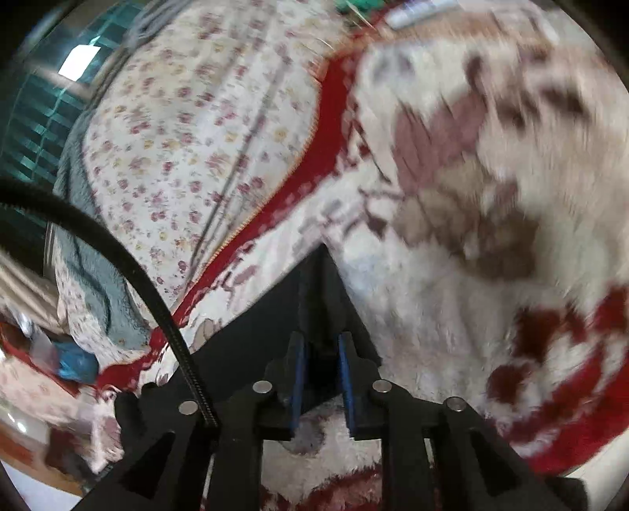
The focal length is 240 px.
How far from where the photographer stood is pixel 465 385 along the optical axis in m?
0.106

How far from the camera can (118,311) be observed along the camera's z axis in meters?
0.528

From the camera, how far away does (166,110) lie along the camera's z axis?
349 mm

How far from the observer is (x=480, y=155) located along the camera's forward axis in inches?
4.25

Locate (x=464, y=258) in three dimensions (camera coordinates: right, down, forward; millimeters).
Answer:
(98, -14, 139)

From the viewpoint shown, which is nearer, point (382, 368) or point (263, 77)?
point (382, 368)

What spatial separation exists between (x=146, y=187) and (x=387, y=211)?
532 mm

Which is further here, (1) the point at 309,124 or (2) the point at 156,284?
(2) the point at 156,284

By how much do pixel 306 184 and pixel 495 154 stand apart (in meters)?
0.293

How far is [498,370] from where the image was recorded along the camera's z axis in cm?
9.6

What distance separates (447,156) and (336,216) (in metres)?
0.134

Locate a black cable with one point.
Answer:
(118, 255)

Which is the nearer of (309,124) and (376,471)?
(376,471)

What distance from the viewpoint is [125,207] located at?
0.443 m

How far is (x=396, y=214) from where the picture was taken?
0.202 m

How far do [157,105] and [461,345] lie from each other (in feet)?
2.071

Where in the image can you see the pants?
[315,290]

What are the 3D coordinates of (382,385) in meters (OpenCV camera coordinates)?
(0.023, 0.037, 0.078)

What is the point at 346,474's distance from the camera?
0.122 m
